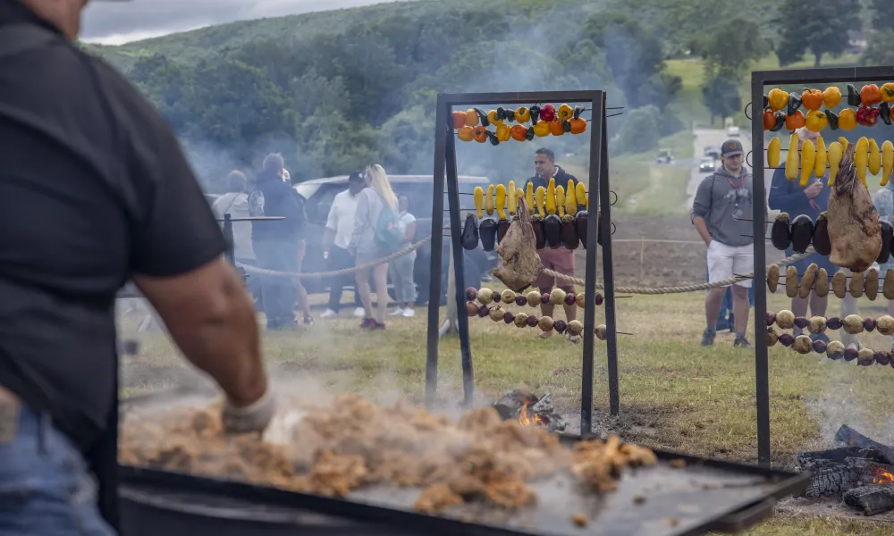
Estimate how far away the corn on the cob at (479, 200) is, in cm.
712.9
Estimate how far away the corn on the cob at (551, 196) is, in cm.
689.8
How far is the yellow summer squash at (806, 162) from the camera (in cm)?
571.1
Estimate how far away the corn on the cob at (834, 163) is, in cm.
550.0
